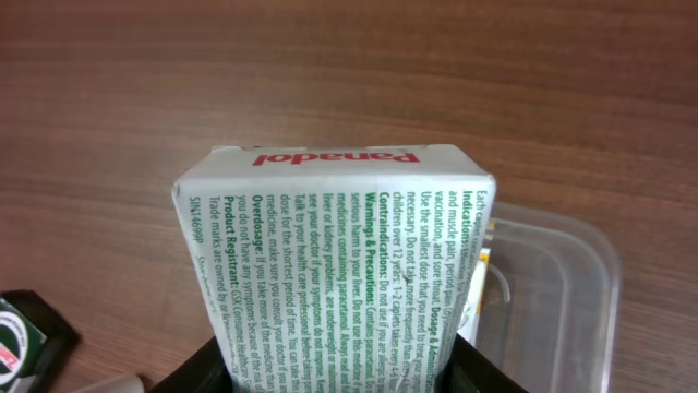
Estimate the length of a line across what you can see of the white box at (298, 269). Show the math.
True size ~ 4.5 cm
Edge pixels: (196, 269), (473, 269)
Size in pixels = 473 - 196 = 277 px
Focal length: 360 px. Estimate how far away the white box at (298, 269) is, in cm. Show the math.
Distance = focal length * true size / size in pixels = 360 * 4.5 / 277 = 5.8 cm
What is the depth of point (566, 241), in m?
0.23
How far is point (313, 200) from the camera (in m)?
0.05
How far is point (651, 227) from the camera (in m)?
0.22
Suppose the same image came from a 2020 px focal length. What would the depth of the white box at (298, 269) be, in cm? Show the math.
Distance = focal length * true size / size in pixels = 2020 * 4.5 / 277 = 32.8 cm
